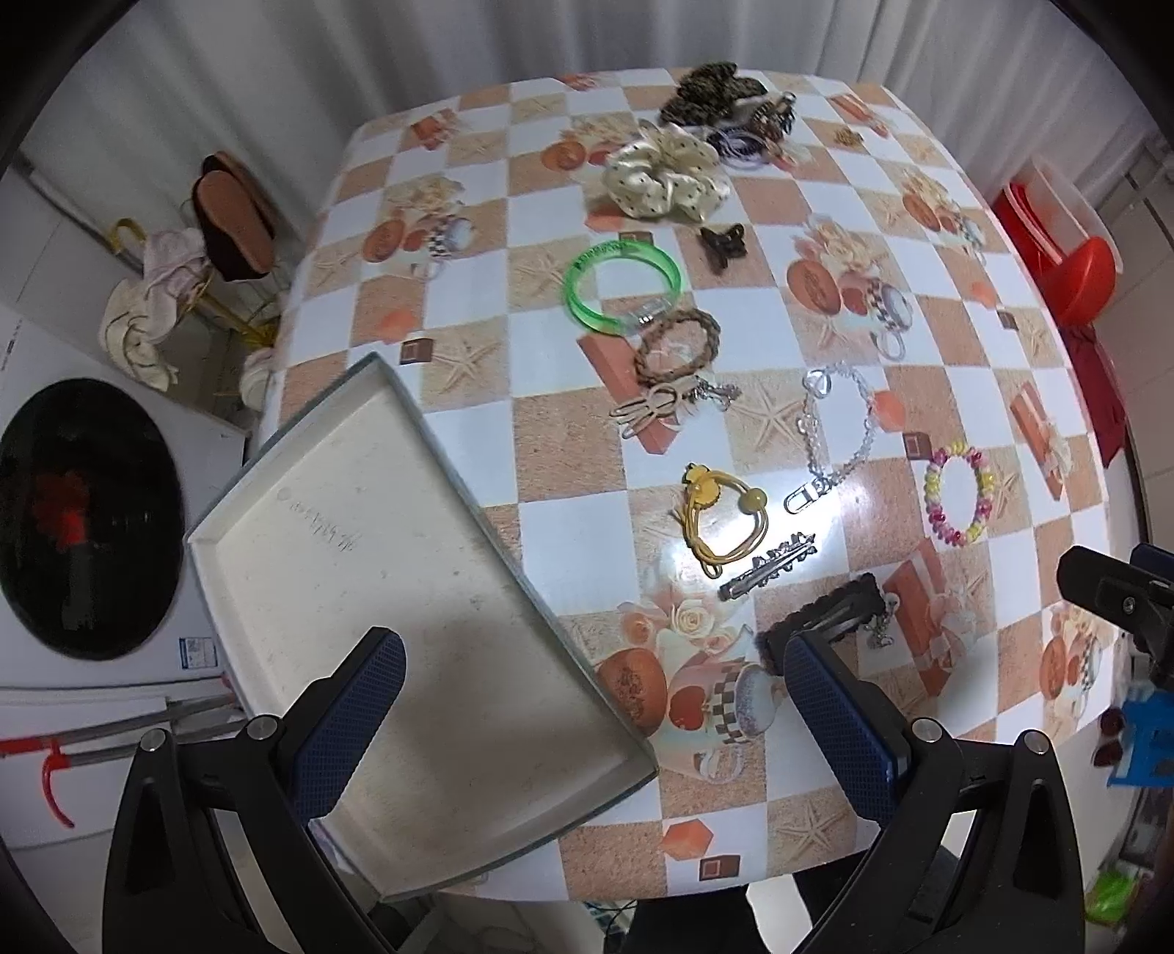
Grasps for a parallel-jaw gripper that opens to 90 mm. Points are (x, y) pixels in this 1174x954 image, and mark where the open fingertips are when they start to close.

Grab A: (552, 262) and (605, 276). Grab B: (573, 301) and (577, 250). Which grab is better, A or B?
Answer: A

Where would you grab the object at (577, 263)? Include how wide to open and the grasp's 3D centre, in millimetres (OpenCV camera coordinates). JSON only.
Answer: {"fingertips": [[553, 273], [595, 280]], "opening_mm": 31, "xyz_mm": [-13, -158, 291]}

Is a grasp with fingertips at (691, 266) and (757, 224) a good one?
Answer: Yes

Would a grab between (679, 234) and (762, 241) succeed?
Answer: Yes

